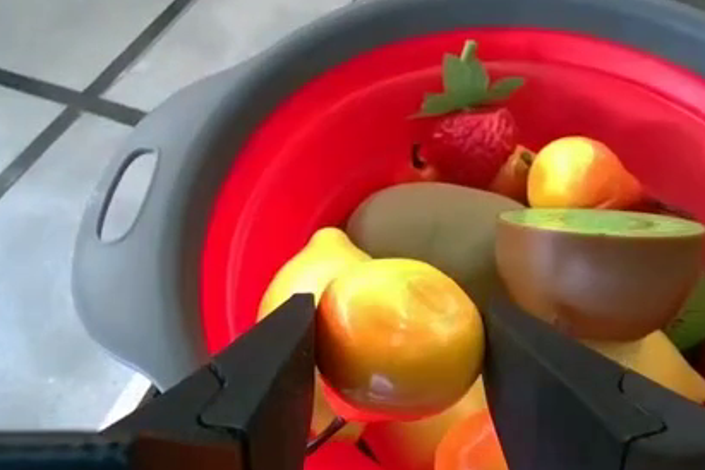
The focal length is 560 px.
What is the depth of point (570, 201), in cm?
17.2
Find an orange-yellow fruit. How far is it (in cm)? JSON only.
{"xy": [400, 340], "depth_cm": 9.2}
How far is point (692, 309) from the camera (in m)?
0.164
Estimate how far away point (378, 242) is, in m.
0.171
